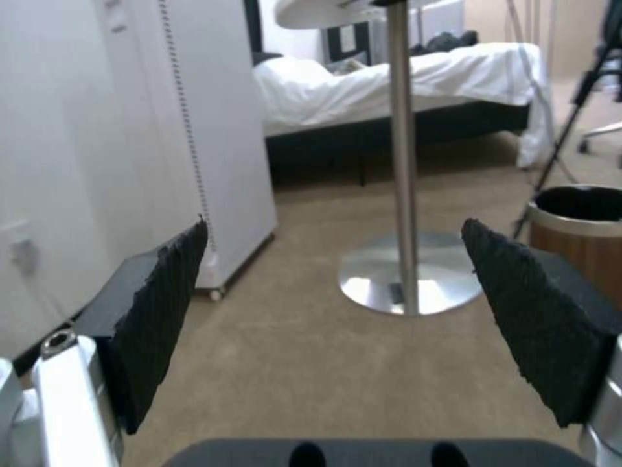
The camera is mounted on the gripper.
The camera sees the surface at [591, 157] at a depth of 1.80 m.
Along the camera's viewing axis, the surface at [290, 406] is 0.79 m out.
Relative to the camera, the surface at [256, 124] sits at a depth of 1.49 m.
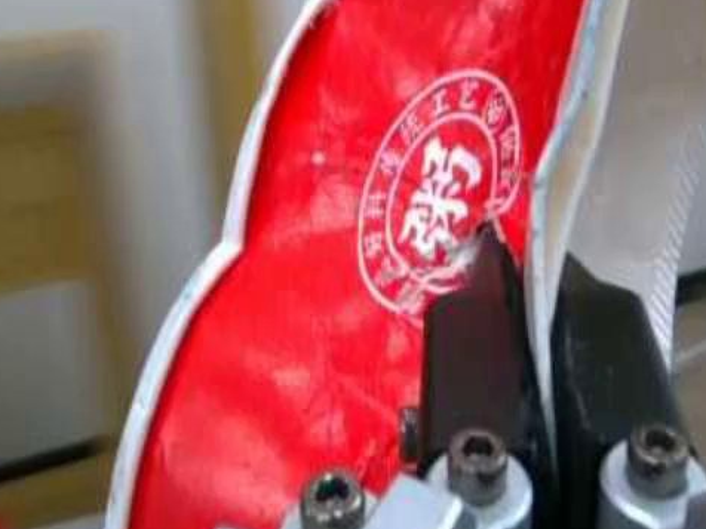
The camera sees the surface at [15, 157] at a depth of 0.49 m.
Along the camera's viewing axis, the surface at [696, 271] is 1.28 m out.
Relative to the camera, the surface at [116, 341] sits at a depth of 0.54 m.
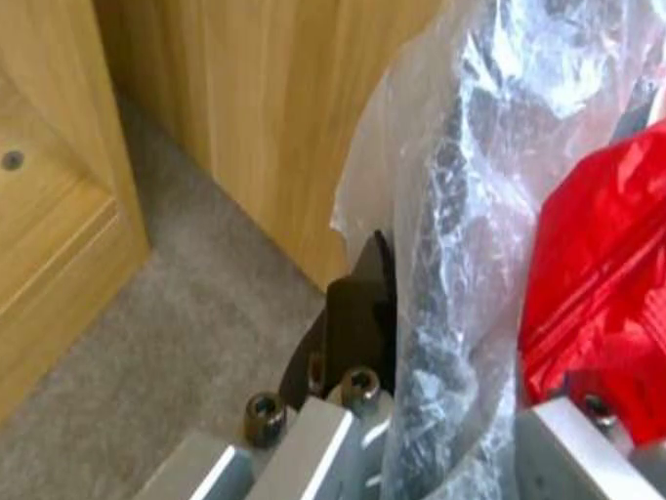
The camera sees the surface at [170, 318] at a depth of 0.43 m.
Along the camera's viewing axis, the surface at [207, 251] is 0.46 m out.
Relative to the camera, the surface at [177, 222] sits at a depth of 0.47 m.
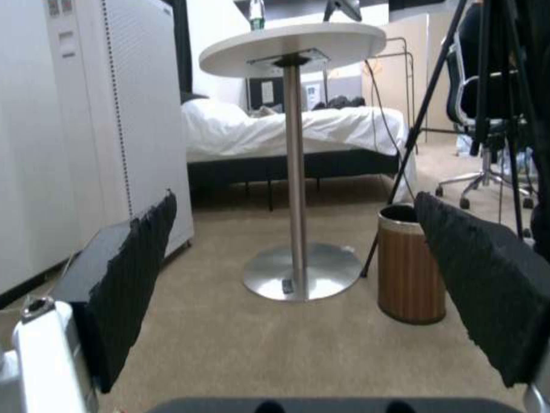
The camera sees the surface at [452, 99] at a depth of 2.12 m.
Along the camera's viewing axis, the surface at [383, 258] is 1.01 m out.
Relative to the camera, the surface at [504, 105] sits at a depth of 1.01 m.
